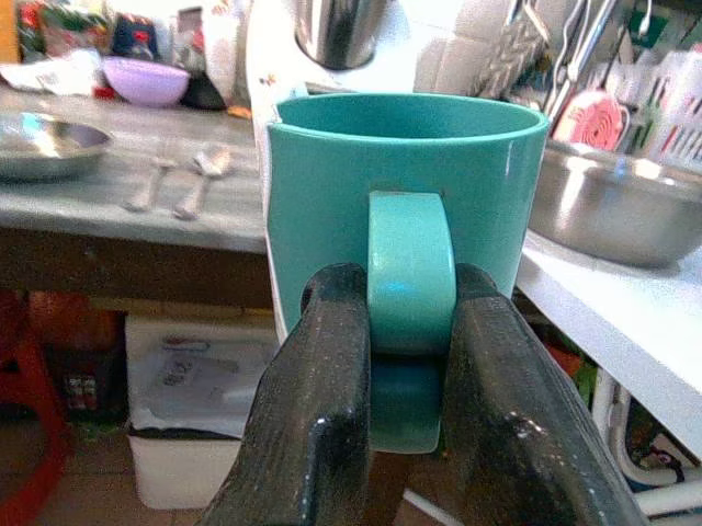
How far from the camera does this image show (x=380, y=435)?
0.09 meters

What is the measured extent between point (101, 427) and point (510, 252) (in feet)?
3.75

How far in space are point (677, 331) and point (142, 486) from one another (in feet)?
2.97

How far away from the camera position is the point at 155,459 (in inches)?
31.81

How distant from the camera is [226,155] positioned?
514mm

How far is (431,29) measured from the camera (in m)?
1.01

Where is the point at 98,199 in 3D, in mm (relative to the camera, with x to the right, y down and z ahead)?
(-219, -50, 383)

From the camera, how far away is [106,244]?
396 millimetres

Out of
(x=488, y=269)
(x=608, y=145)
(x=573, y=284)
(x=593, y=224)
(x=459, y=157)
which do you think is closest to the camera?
(x=459, y=157)

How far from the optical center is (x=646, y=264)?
1.683 ft

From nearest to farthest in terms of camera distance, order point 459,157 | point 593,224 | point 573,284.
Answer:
point 459,157 → point 573,284 → point 593,224

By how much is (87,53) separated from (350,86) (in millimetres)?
472

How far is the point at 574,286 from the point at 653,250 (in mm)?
148

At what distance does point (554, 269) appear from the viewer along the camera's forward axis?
460 mm

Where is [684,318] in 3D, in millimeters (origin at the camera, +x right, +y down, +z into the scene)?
(309, 57, 410)

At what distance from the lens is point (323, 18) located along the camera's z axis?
2.400 feet

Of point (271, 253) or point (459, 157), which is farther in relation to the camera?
point (271, 253)

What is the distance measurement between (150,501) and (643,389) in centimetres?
89.7

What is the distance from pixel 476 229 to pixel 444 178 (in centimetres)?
1.7

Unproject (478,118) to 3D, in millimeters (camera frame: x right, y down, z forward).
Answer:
(45, -49, 157)

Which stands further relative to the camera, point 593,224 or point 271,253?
point 593,224

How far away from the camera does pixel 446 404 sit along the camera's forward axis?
0.251 ft

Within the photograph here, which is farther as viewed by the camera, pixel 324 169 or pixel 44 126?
pixel 44 126
